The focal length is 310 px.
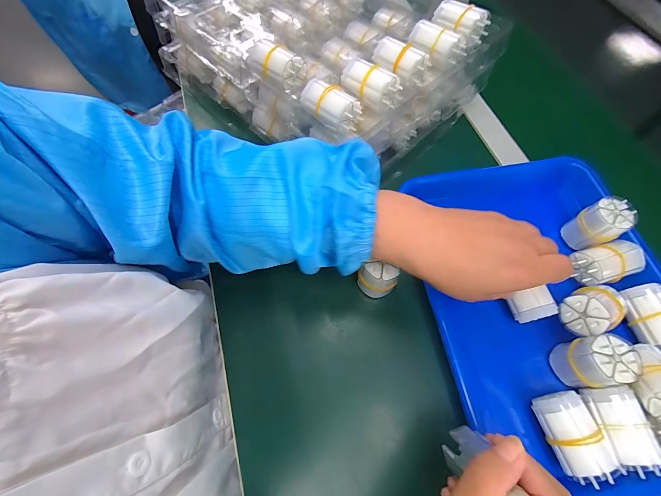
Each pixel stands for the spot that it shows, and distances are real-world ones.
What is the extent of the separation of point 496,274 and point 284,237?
166 millimetres

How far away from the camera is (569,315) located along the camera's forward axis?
293 mm

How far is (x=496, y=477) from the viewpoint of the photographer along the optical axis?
17.6cm

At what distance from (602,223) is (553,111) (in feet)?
3.478

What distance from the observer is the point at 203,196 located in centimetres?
24.3

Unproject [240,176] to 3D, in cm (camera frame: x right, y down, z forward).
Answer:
(-6.9, -5.5, 23.8)

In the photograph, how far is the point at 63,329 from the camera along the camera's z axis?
15.4 cm

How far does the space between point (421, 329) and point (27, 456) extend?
0.311 m

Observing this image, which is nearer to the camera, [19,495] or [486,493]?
[19,495]

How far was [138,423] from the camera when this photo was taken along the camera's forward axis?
0.607ft

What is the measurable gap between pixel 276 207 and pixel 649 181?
1404 millimetres

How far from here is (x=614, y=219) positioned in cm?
31.3

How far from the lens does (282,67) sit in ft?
1.104

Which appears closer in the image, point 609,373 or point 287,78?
point 609,373

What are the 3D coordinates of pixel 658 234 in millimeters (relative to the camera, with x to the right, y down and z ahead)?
(1161, -49, 1094)

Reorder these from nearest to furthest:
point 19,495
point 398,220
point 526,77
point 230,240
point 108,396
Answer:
point 19,495, point 108,396, point 398,220, point 230,240, point 526,77

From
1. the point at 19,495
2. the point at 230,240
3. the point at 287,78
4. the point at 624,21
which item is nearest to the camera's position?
the point at 19,495

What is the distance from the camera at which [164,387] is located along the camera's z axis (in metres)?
0.201

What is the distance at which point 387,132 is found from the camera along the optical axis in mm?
361

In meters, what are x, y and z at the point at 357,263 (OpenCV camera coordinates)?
(0.022, 0.013, 0.253)

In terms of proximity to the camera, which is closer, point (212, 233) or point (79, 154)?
point (79, 154)

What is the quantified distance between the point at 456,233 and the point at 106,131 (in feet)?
0.844

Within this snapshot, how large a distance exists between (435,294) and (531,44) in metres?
1.100
